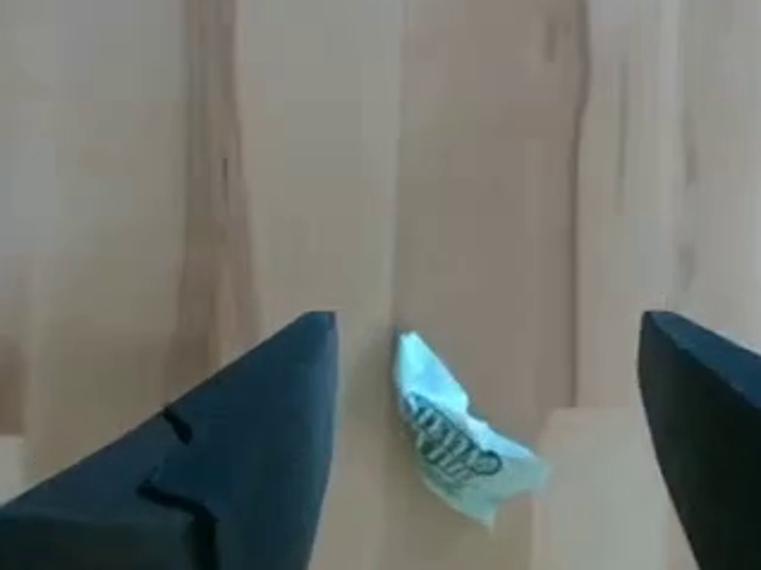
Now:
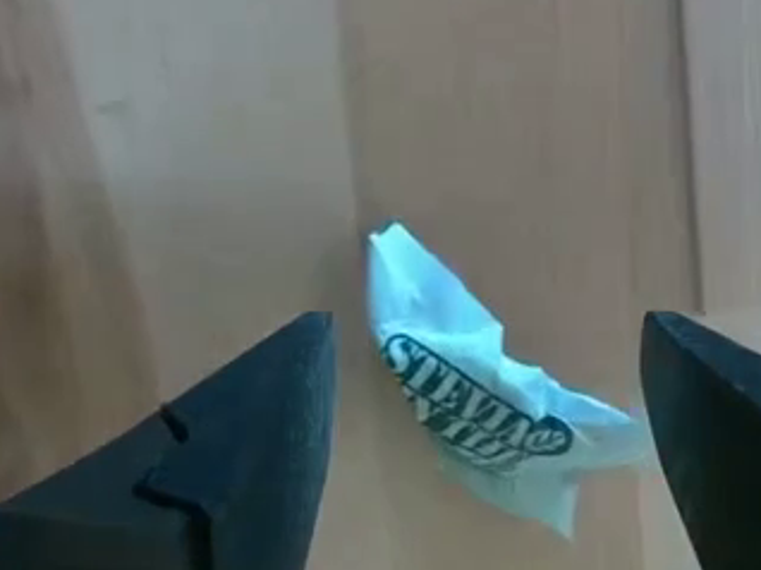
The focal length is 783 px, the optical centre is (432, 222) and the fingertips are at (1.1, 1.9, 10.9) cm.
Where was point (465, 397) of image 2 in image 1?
[446, 432]
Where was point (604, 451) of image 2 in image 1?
[517, 474]
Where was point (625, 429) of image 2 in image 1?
[531, 461]
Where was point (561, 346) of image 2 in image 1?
[496, 413]
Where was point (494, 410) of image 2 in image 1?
[460, 442]
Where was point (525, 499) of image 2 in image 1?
[469, 504]
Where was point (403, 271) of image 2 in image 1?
[416, 357]
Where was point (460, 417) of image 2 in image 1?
[441, 445]
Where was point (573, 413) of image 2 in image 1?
[503, 449]
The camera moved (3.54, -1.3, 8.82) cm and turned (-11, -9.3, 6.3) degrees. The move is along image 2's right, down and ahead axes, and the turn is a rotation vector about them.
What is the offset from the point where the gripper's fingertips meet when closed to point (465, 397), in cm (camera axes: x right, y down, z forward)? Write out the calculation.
Same point in image 1: (446, 432)
Lens distortion: small
Corrected for the turn = (446, 432) rotated by (11, 9.3, -6.3) degrees = (587, 270)
Shift in y = 270 - 397 = -127 px
Pixels from centre = 270 - 222 = 48 px
Depth = (focal length * move down - pixels from centre * move ahead) / shift = (783 * (-1.3) - 48 * 8.82) / (-127) = (-1017.9 - 423.36) / (-127) = -1441.26 / (-127) = 11.3 cm
Right of the camera = (x - centre x) * depth / focal length = (465 - 432) * 11.3 / 783 = 0.5 cm
Down from the camera = (y - centre y) * depth / focal length = (397 - 222) * 11.3 / 783 = 2.5 cm
Offset = (right, down, depth) - fingertips = (0.5, 2.5, 11.3) - (1.1, 1.9, 10.9) = (-0.6, 0.6, 0.4) cm
If I closed now, would that point be between the fingertips? yes
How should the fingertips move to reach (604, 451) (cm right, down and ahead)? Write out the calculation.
Same point in image 1: (517, 474)
Lens distortion: small
Corrected for the turn = (517, 474) rotated by (11, 9.3, -6.3) degrees = (662, 304)
Shift in y = 304 - 451 = -147 px
Pixels from centre = 304 - 222 = 82 px
Depth = (focal length * move down - pixels from centre * move ahead) / shift = (783 * (-1.3) - 82 * 8.82) / (-147) = (-1017.9 - 723.24) / (-147) = -1741.14 / (-147) = 11.8 cm
Right of the camera = (x - centre x) * depth / focal length = (604 - 432) * 11.8 / 783 = 2.6 cm
Down from the camera = (y - centre y) * depth / focal length = (451 - 222) * 11.8 / 783 = 3.5 cm
Offset = (right, down, depth) - fingertips = (2.6, 3.5, 11.8) - (1.1, 1.9, 10.9) = (1.5, 1.6, 0.9) cm
If I closed now, would that point be between the fingertips? no
